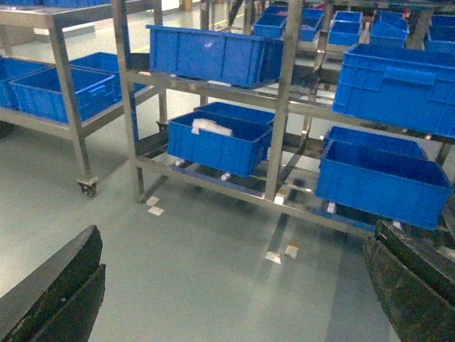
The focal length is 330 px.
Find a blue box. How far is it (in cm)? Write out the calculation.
Position in the image: (206, 54)
Edges: (210, 79), (215, 32)
Size in the image = √((215 − 210)² + (79 − 32)²) = 47 px
Physical size ≈ 16.8 cm
Depth = focal length × physical size ÷ size in the image = 330 × 16.8 ÷ 47 = 118.0 cm
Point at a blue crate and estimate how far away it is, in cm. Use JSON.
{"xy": [404, 188], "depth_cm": 115.5}
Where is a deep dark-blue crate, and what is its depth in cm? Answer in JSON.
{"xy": [38, 94], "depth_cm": 157.6}
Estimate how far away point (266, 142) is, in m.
1.488
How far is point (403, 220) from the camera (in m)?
1.189
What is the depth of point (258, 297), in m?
1.217
